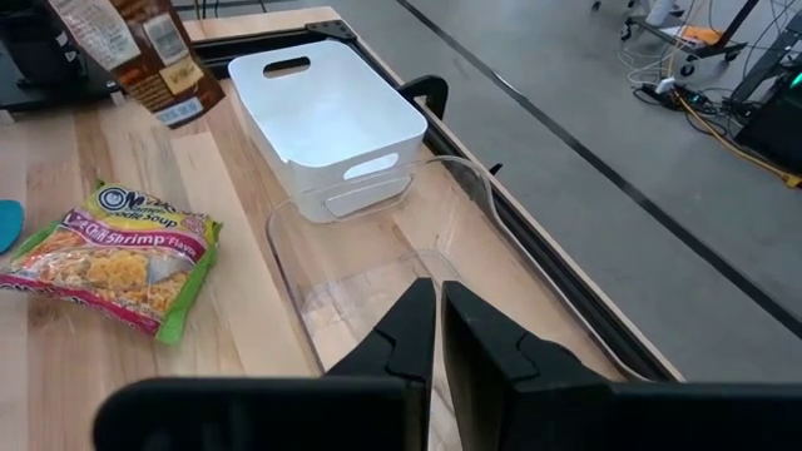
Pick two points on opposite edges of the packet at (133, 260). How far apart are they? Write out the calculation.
Real span ≈ 13.5 cm
Edge pixels: (42, 230), (200, 283)
Span in pixels = √((200 - 42)² + (283 - 230)²) = 167 px
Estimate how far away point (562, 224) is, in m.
1.688
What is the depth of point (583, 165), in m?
1.965
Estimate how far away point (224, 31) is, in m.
0.611
